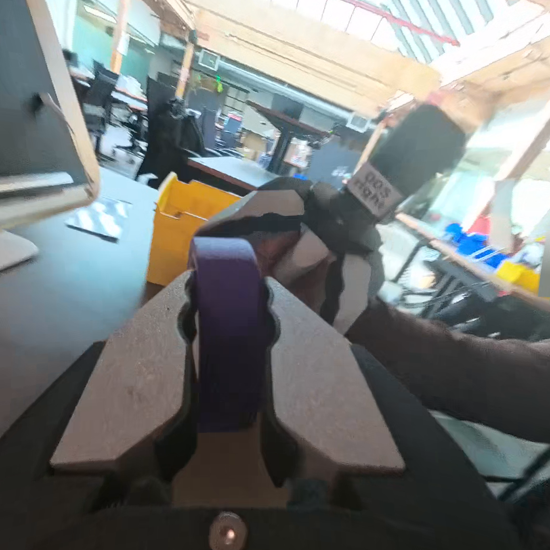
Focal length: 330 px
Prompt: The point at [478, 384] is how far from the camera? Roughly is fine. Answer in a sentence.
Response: The point at [478, 384] sits 39 centimeters from the camera.

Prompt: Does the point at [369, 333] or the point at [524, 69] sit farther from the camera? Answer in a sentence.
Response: Between the point at [369, 333] and the point at [524, 69], the object deeper in the scene is the point at [524, 69].

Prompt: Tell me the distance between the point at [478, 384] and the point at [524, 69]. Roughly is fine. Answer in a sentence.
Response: In the real scene, the point at [478, 384] and the point at [524, 69] are separated by 657 centimeters, point to point.

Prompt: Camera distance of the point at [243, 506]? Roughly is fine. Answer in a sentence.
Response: Looking through the camera, the point at [243, 506] is about 19 centimeters away.

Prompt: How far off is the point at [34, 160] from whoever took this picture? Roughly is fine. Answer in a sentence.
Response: The point at [34, 160] is at a depth of 27 centimeters.

